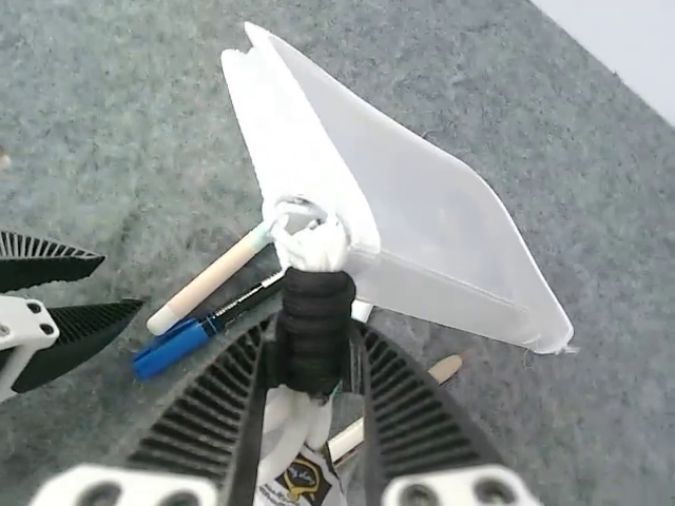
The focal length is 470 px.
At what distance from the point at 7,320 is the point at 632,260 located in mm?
380

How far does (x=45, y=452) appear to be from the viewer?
0.237 meters

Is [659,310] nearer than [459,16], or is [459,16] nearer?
[659,310]

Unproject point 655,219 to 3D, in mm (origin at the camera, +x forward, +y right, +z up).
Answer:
(374, 240, 26)

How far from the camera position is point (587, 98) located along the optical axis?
0.409 metres

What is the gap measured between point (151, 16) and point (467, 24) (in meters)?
0.257

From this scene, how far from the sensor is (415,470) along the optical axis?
82mm

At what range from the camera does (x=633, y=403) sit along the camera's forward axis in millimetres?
310

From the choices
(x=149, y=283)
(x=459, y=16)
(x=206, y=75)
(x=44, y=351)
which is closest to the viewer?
(x=44, y=351)

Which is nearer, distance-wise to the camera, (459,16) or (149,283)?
(149,283)

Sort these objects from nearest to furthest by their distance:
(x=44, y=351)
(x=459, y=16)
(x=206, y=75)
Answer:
(x=44, y=351) → (x=206, y=75) → (x=459, y=16)

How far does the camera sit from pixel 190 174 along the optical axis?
0.306m

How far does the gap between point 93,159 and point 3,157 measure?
50 mm

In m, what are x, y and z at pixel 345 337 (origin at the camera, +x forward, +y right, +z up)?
(0.125, -0.001, -0.022)

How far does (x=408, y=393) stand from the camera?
0.100 metres

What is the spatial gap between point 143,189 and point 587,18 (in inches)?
15.88

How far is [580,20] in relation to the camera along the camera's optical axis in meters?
0.430

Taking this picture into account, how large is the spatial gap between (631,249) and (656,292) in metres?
0.035

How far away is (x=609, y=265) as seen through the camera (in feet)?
1.139

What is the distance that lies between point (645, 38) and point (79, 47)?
17.78 inches

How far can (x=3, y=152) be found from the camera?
28.8cm

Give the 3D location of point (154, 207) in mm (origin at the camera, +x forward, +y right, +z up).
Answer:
(294, -120, 29)
